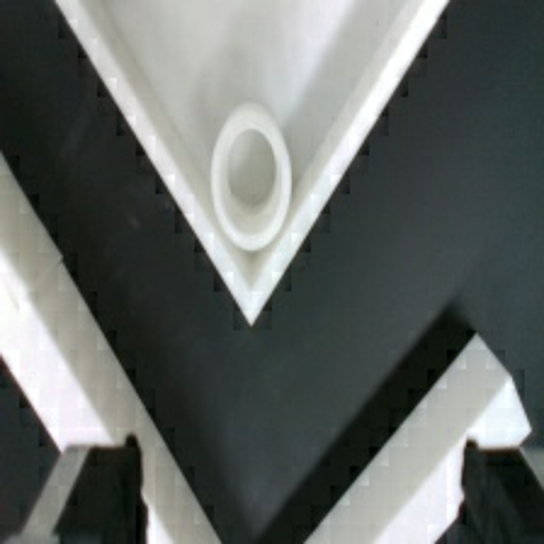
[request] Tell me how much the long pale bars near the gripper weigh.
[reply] I can't tell their weight from a photo.
[request] What distance is the point near (251, 176) from the camera at in millimetres? Roughly is fine.
[reply] Somewhere near 179 mm.
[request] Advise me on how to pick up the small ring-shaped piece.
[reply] Grip it gently by its outer sides or its rim and lift it straight up, clear of the raised walls beside it.
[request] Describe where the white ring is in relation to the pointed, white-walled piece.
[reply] The white ring is inside the white-walled piece, next to its pointed corner.
